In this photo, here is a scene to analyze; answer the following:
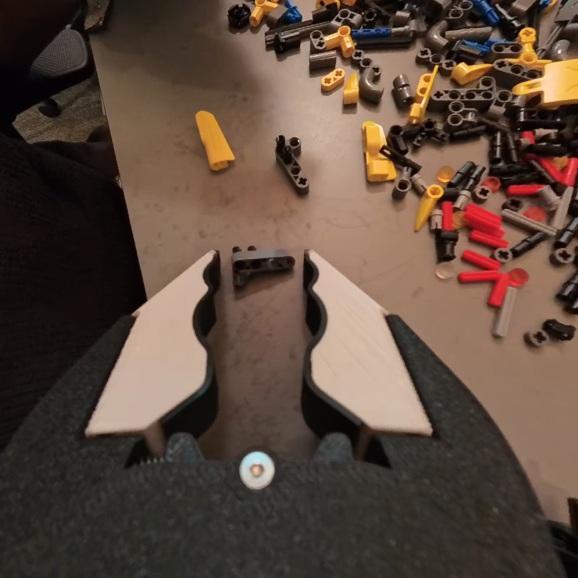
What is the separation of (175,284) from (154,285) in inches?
2.40

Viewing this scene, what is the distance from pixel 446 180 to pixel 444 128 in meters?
0.030

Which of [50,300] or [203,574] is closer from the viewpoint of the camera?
[203,574]

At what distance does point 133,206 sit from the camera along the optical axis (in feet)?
0.557

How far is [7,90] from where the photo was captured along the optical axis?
0.266 meters

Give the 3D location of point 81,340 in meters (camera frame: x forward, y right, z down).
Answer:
(0.178, -0.133, 0.033)

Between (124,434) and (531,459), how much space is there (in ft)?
0.510

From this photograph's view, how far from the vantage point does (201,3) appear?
8.03 inches

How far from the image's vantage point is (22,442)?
5.7 cm

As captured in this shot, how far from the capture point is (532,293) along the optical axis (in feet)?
0.481

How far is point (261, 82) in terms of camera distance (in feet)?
0.605

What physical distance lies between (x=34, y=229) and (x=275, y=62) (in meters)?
0.189

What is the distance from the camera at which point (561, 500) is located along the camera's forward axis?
0.418ft

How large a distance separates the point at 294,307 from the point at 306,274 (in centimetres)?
2.5

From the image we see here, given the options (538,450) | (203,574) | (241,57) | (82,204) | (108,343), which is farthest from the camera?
(82,204)

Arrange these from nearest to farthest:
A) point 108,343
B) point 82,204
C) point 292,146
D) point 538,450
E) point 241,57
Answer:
point 108,343
point 538,450
point 292,146
point 241,57
point 82,204

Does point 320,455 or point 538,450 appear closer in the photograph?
point 320,455

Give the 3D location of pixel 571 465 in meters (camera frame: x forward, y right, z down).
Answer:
(0.130, 0.112, 0.070)

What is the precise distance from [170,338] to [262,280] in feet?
0.253

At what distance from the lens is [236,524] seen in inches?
1.80

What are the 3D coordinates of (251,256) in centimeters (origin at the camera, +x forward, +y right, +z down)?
(14.5, -1.9, -1.6)

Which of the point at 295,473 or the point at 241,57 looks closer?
the point at 295,473

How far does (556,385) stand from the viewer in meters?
0.137
